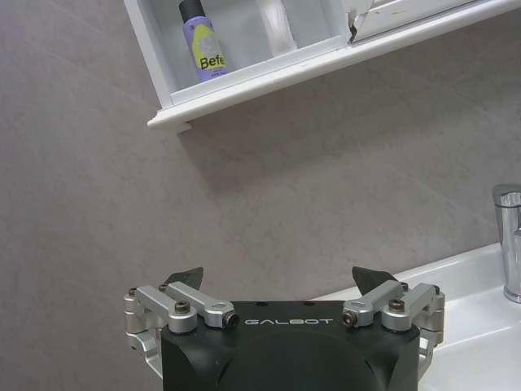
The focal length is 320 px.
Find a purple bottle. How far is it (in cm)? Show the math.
Pixel: (198, 28)
Edge pixels: (187, 43), (214, 33)
Apparent size = √((214 - 187)² + (43 - 33)²) = 29 px
Actual size ≈ 3.0 cm
Distance = focal length × actual size / apparent size = 320 × 3.0 / 29 = 33.1 cm
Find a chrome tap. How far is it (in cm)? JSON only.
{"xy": [507, 195], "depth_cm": 34.9}
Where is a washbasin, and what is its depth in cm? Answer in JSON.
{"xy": [478, 356], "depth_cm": 34.5}
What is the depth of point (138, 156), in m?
0.409
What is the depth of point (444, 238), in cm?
42.6
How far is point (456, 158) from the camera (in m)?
0.411
